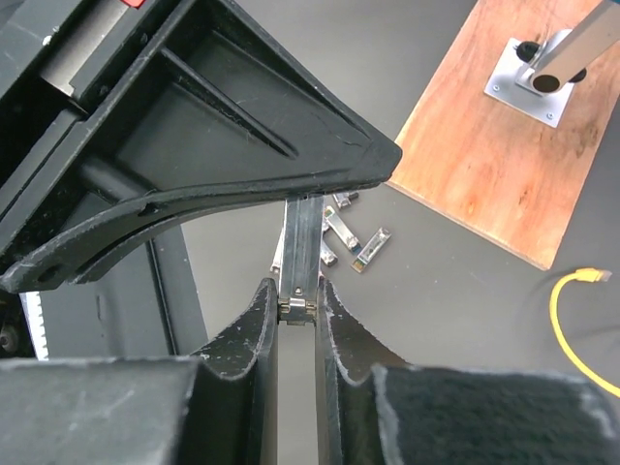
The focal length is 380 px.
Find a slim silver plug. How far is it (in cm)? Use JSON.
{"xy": [302, 247], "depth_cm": 12.9}
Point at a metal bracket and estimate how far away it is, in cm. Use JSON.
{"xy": [528, 73], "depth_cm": 45.7}
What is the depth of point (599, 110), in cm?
48.0
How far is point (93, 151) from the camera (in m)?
0.103
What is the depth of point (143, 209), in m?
0.107
